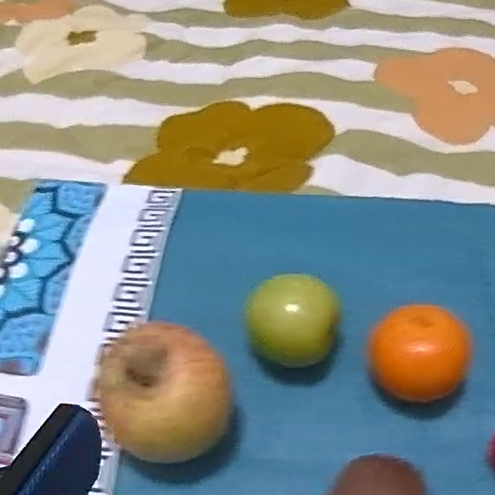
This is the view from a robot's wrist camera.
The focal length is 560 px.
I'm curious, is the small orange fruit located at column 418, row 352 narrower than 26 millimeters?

No.

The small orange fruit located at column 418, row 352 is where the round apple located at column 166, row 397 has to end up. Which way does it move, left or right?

Right.

